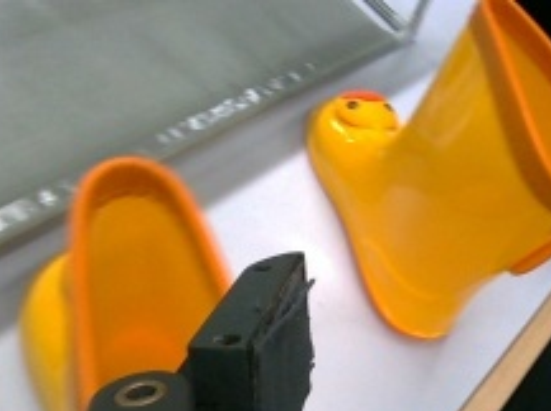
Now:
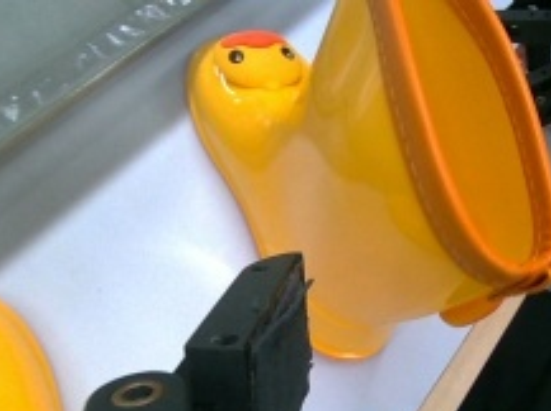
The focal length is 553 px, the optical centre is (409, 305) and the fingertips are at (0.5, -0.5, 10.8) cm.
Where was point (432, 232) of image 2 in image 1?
[523, 177]
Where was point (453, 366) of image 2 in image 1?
[501, 366]
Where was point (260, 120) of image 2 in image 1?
[364, 151]
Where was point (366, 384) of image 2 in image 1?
[431, 365]
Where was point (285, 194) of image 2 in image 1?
[380, 202]
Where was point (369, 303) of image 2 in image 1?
[444, 281]
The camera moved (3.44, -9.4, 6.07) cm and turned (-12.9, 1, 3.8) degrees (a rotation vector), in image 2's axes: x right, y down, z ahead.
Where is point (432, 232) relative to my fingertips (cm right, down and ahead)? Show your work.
Same point in image 1: (523, 177)
Lens distortion: small
Corrected for the turn = (523, 177) rotated by (12.9, -1, -3.8) degrees = (508, 29)
Parallax in y = 29 − 232 = -203 px
Pixels from centre = 29 − 305 = -276 px
Depth = (focal length × move down − pixels from centre × move ahead) / parallax = (553 × (-9.4) − (-276) × 6.07) / (-203) = (-5198.2 − (-1675.32)) / (-203) = -3522.88 / (-203) = 17.4 cm
Right of the camera = (x − centre x) × depth / focal length = (432 − 409) × 17.4 / 553 = 0.7 cm
Down from the camera = (y − centre y) × depth / focal length = (232 − 305) × 17.4 / 553 = -2.3 cm
Offset = (right, down, depth) − fingertips = (0.7, -2.3, 17.4) − (0.5, -0.5, 10.8) = (0.2, -1.8, 6.6) cm
Is that point where the fingertips would close? no
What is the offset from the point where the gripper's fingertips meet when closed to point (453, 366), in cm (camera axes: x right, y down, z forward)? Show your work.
Same point in image 1: (501, 366)
Lens distortion: small
Corrected for the turn = (501, 366) rotated by (12.9, -1, -3.8) degrees = (491, 235)
Parallax in y = 235 − 366 = -131 px
Pixels from centre = 235 − 305 = -70 px
Depth = (focal length × move down − pixels from centre × move ahead) / parallax = (553 × (-9.4) − (-70) × 6.07) / (-131) = (-5198.2 − (-424.9)) / (-131) = -4773.3 / (-131) = 36.4 cm
Right of the camera = (x − centre x) × depth / focal length = (453 − 409) × 36.4 / 553 = 2.9 cm
Down from the camera = (y − centre y) × depth / focal length = (366 − 305) × 36.4 / 553 = 4.0 cm
Offset = (right, down, depth) − fingertips = (2.9, 4.0, 36.4) − (0.5, -0.5, 10.8) = (2.4, 4.5, 25.6) cm
Is that point where the fingertips would close? no
